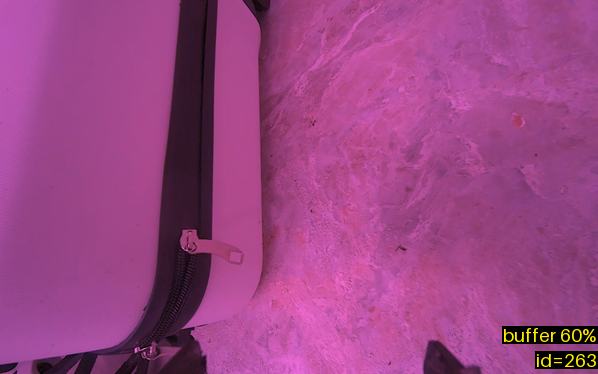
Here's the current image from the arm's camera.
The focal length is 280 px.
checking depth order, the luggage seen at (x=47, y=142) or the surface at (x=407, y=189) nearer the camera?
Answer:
The nearer one is the luggage seen at (x=47, y=142).
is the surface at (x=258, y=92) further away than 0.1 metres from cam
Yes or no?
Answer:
Yes.
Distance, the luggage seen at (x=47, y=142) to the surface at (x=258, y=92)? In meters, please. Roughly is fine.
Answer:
Looks like 0.20 metres.
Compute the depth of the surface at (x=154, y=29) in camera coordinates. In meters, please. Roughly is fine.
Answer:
Depth: 0.20 metres.
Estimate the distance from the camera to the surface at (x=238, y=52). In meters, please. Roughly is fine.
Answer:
Close to 0.29 metres.
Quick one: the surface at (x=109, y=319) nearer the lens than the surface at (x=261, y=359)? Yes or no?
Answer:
Yes.
